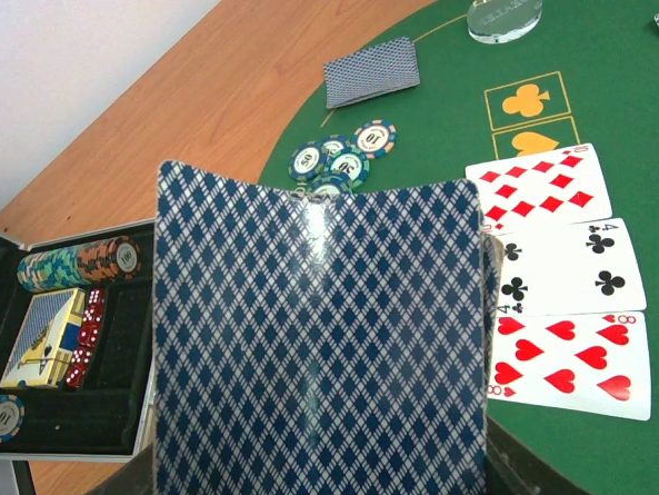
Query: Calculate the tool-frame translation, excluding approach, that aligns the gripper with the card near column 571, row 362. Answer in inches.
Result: 5.4 to the right, 3.1 down
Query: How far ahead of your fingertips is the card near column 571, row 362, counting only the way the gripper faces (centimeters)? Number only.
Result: 13.1
